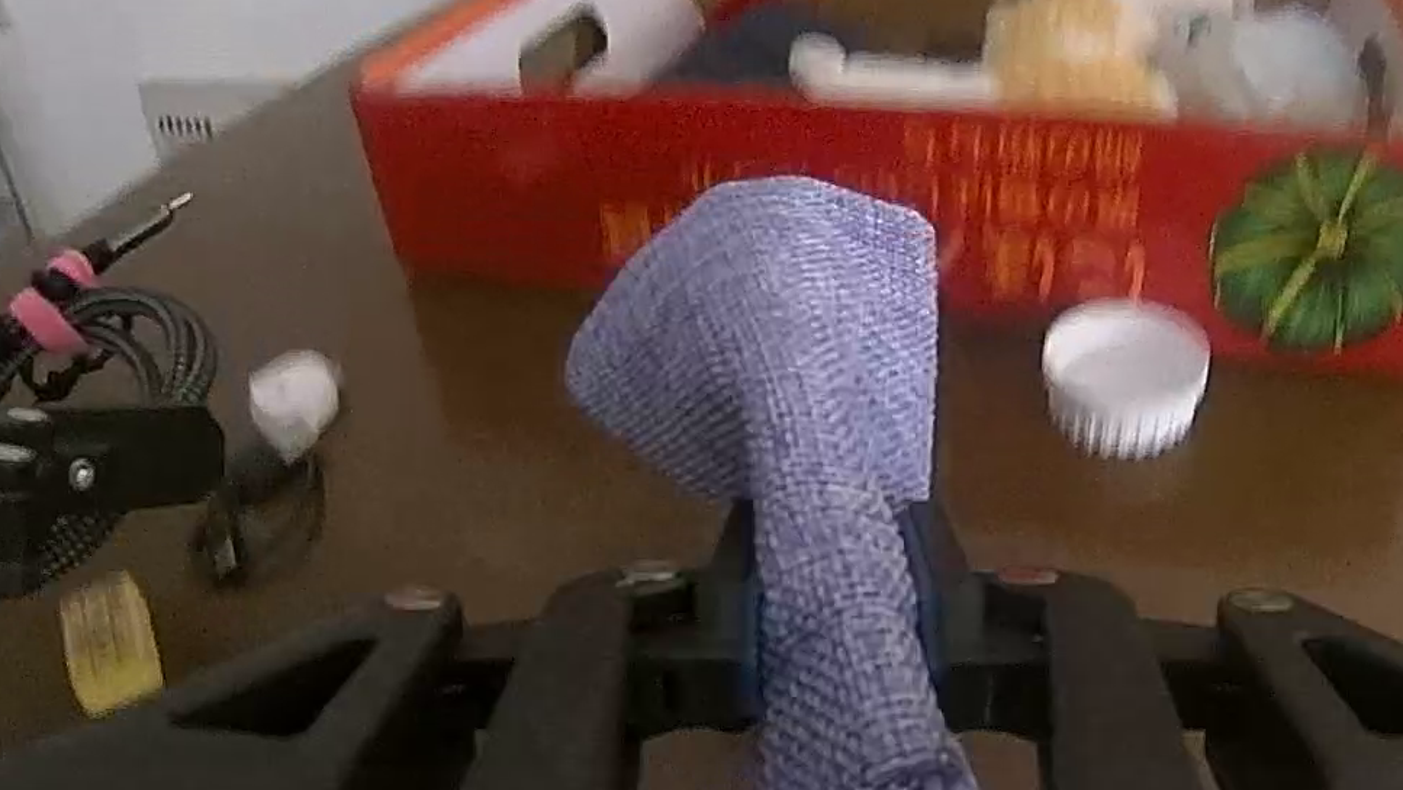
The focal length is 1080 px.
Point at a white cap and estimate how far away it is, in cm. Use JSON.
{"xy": [1125, 368], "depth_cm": 25.6}
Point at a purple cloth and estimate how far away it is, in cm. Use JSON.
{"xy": [807, 368], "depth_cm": 14.1}
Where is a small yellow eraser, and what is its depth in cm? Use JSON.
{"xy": [108, 639], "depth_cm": 19.4}
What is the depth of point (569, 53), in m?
0.417
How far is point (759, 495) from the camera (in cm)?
12.3
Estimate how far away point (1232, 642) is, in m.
0.085
